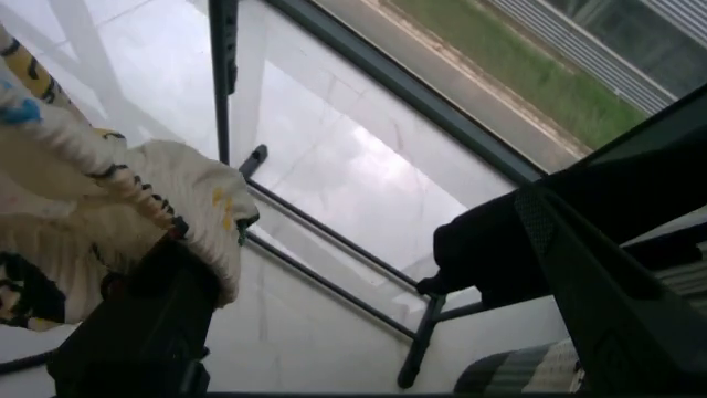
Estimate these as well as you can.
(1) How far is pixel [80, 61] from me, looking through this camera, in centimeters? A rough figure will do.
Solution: It's roughly 87 cm from the lens.
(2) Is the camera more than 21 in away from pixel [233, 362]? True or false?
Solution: True
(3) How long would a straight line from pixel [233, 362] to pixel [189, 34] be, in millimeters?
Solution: roughly 869 mm
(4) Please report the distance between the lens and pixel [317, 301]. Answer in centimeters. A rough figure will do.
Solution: It's about 85 cm away.
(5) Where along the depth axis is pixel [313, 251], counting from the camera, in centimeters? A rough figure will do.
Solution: The depth is 88 cm.
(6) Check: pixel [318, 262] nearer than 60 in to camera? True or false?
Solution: True
